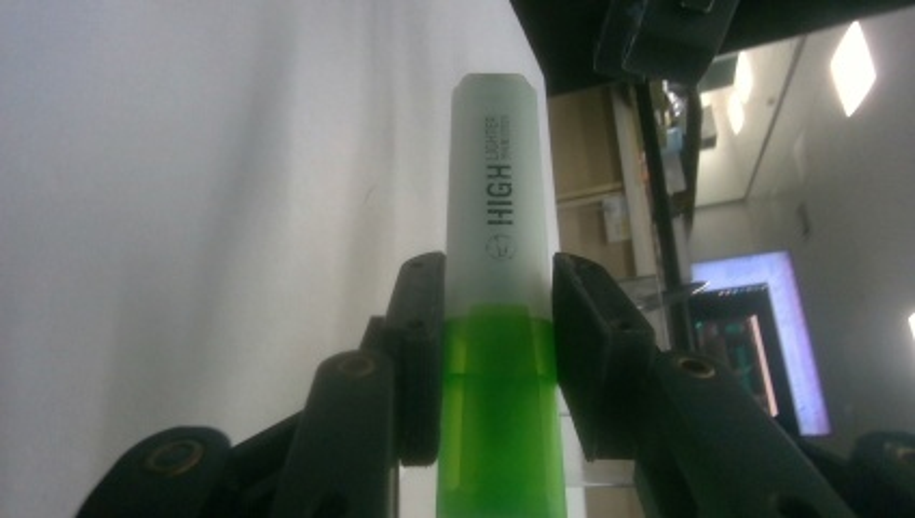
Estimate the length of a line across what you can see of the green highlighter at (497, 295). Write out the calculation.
True span ≈ 1.9 cm
Edges: (445, 295), (549, 295)
Span in pixels = 549 − 445 = 104 px
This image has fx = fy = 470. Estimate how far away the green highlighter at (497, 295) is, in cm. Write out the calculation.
Distance = focal length × true span ÷ span in pixels = 470 × 1.9 ÷ 104 = 8.6 cm
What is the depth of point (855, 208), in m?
2.680
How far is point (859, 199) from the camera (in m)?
2.641
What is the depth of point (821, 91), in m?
2.861
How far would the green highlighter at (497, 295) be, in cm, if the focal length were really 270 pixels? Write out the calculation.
Distance = focal length × true span ÷ span in pixels = 270 × 1.9 ÷ 104 = 4.9 cm
